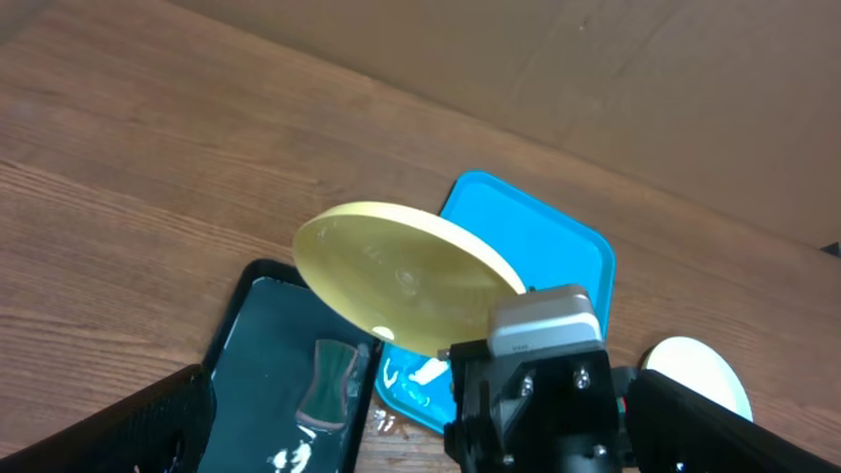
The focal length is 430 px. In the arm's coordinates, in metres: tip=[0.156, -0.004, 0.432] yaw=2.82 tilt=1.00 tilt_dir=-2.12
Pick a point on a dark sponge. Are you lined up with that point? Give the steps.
Dark sponge: at (329, 381)
Where the gripper would land if lowered straight down: (288, 453)
Error right in the picture ≈ 0.035 m
Error up in the picture ≈ 0.077 m
Picture right, in the arm's axes = (cos(yaw), sin(yaw)) = (cos(2.82), sin(2.82)) = (-0.949, 0.316)
Picture up, in the arm's axes = (-sin(yaw), cos(yaw)) = (-0.316, -0.949)
Move = error right · picture right + error up · picture up = 0.035 · (-0.949, 0.316) + 0.077 · (-0.316, -0.949) = (-0.058, -0.062) m
Goal = tip + move = (0.156, -0.004) + (-0.058, -0.062) = (0.098, -0.066) m
Distance to move = √((-0.058)² + (-0.062)²) = 0.085 m
Lined up (within 0.02 m)? 0.085 ≥ 0.02, so no
